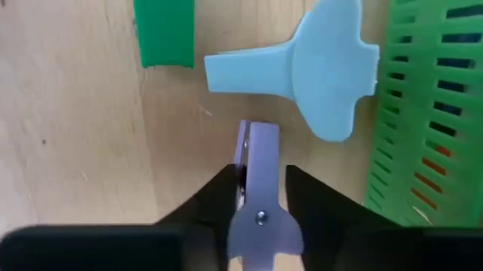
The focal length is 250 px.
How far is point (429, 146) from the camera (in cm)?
8.8
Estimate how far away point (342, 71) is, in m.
0.061
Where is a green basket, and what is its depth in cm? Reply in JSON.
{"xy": [425, 190], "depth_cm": 8.9}
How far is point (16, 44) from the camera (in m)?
0.080
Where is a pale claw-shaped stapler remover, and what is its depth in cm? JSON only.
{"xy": [315, 70], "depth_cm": 6.3}
